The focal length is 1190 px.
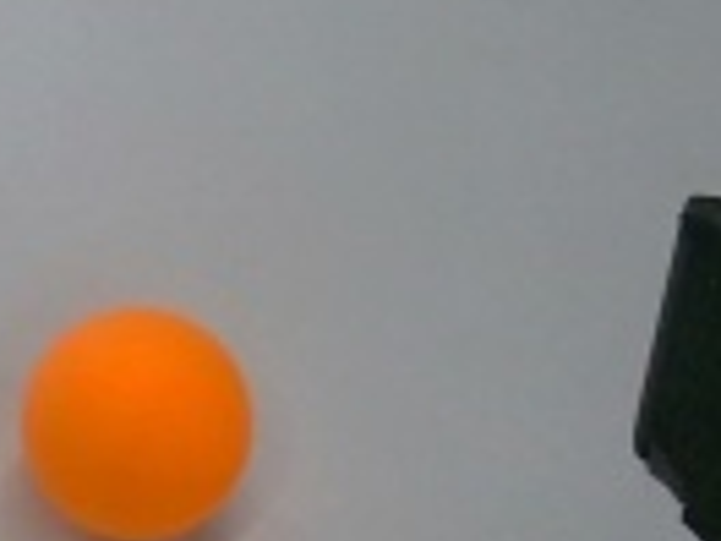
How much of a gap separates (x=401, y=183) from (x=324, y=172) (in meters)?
0.019

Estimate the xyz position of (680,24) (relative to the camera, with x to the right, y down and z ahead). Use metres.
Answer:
(0.090, -0.071, 0.380)

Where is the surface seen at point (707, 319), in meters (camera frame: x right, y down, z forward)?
(0.027, 0.004, 0.104)

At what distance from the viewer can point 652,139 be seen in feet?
1.116

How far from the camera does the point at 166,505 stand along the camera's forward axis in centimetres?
18.7

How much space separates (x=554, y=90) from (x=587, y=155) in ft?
0.078

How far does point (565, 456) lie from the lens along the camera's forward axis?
258 mm

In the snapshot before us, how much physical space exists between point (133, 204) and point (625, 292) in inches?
4.64

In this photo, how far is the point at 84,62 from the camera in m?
0.286

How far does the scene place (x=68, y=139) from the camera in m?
0.267

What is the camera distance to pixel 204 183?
0.274m

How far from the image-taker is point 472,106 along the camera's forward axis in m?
0.324

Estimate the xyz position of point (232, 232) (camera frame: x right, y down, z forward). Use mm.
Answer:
(-29, -8, 266)

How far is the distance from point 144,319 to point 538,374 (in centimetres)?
10.6

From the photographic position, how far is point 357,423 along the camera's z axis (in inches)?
9.59

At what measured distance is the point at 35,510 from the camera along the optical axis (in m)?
0.205
